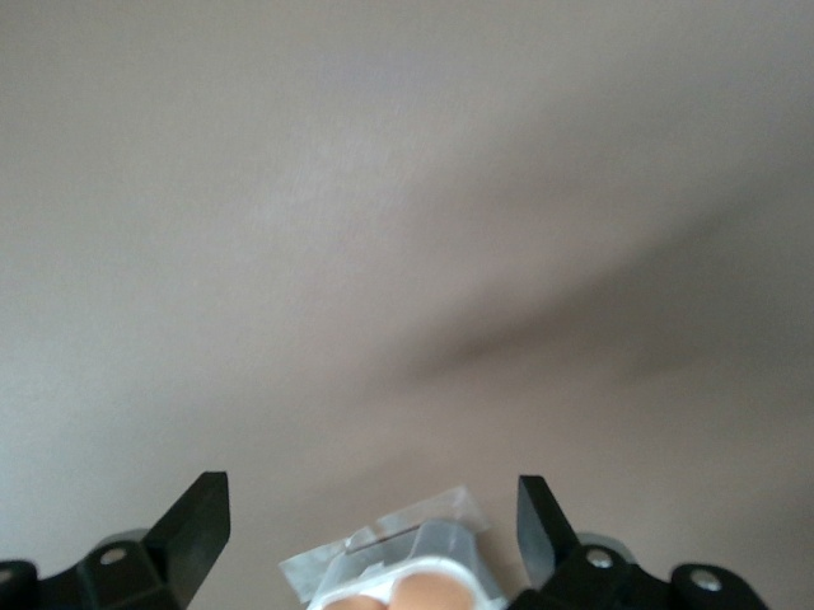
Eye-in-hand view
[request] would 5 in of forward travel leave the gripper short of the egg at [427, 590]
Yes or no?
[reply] No
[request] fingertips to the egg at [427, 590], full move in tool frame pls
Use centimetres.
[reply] Move 2.1 cm right, 9.3 cm down and 7.3 cm forward.
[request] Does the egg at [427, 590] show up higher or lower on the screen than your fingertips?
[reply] The egg at [427, 590] is lower in the frame.
